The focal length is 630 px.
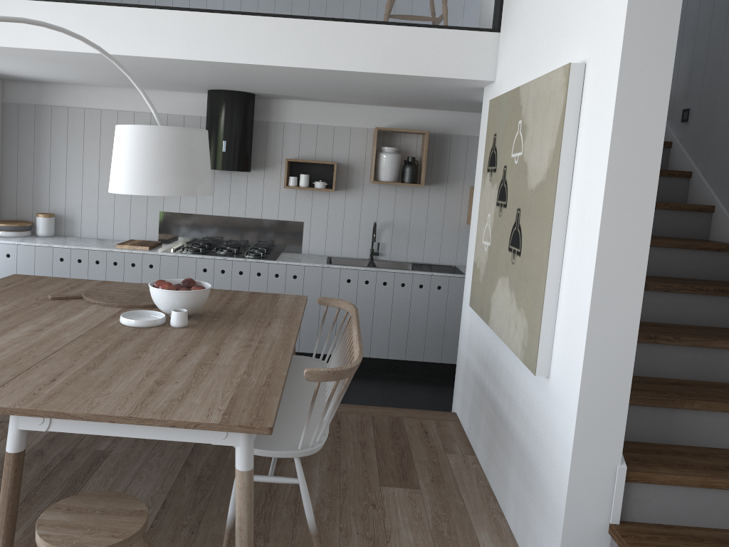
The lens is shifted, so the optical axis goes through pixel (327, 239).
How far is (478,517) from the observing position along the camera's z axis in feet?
9.59

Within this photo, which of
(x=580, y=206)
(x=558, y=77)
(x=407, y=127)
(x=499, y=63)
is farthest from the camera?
(x=407, y=127)

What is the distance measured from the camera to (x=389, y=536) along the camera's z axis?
8.91 feet

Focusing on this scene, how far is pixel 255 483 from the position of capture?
309 cm

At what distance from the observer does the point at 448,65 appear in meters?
3.80

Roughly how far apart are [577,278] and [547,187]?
0.42 metres

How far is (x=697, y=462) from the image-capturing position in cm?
235

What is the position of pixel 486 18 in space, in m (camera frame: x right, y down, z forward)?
(0.96, -1.35, 3.84)

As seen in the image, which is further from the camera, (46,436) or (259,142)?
(259,142)

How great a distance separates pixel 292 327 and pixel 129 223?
128 inches

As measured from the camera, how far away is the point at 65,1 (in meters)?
3.81

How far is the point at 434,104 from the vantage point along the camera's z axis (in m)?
5.27

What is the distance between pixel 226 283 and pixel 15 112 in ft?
8.43

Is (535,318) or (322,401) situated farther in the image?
(322,401)

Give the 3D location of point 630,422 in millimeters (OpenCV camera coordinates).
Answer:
(1206, 726, 2507)

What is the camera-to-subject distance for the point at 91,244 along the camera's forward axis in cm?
549

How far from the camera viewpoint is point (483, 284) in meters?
3.48

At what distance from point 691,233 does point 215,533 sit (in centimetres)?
293

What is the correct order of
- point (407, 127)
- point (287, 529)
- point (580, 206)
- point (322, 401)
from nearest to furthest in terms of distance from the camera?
point (580, 206)
point (287, 529)
point (322, 401)
point (407, 127)

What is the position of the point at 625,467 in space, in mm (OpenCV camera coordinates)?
(1050, 802, 2216)

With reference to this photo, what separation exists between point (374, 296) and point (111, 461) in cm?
314

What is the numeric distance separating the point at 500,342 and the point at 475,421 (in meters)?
0.66

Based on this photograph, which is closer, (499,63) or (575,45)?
(575,45)
